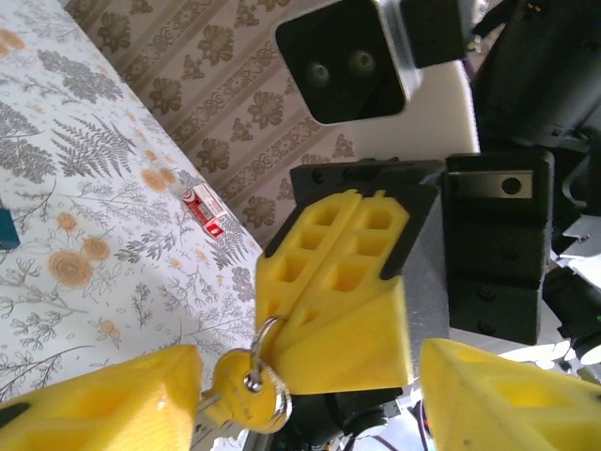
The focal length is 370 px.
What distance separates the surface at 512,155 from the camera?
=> Looks like 12.4 cm.
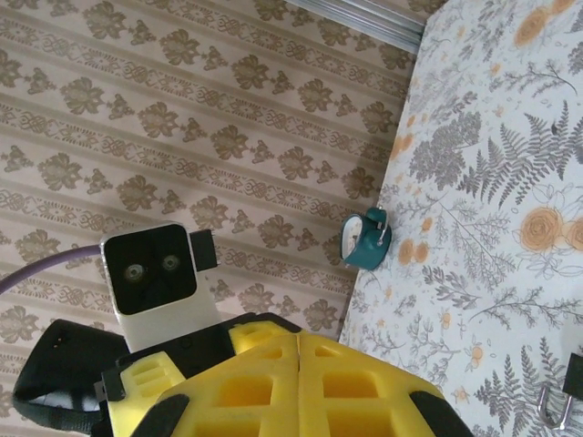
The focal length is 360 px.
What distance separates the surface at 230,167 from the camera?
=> Looks like 68.8 cm.
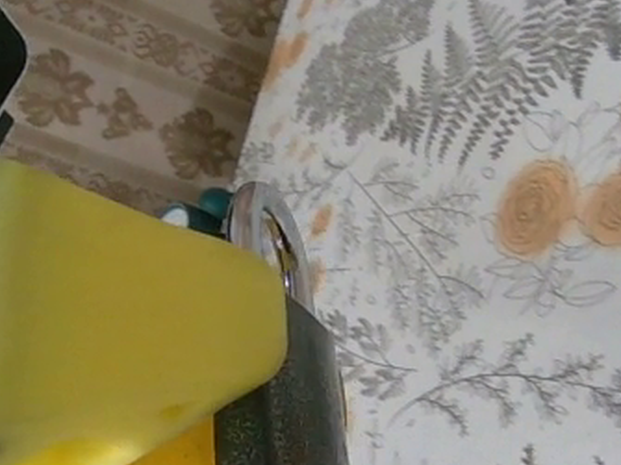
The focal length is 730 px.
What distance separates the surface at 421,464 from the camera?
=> Looks like 29.5 cm.
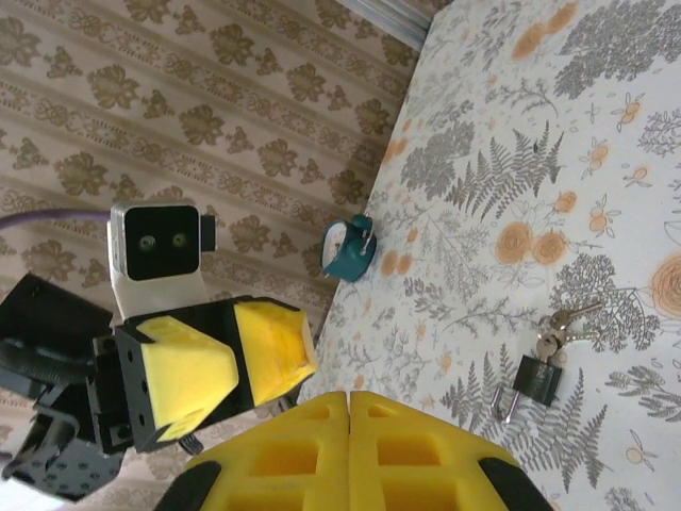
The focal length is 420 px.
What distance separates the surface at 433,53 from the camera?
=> Looks like 66.7 cm.
